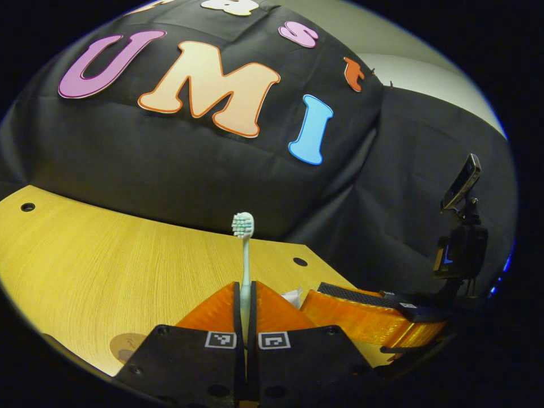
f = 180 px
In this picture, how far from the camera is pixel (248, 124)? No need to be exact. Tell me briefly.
The range from the camera to pixel (248, 124) is 46 cm.
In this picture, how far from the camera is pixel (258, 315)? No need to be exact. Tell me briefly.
The range from the camera to pixel (258, 315) is 9 cm.
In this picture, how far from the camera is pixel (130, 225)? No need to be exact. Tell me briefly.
The range from the camera to pixel (130, 225) is 35 cm.
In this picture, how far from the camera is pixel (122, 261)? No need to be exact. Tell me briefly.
The range from the camera to pixel (122, 261) is 23 cm.
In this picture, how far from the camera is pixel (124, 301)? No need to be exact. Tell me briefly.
The range from the camera to pixel (124, 301) is 16 cm.
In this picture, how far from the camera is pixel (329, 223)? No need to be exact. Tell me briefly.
The range from the camera to pixel (329, 223) is 74 cm.
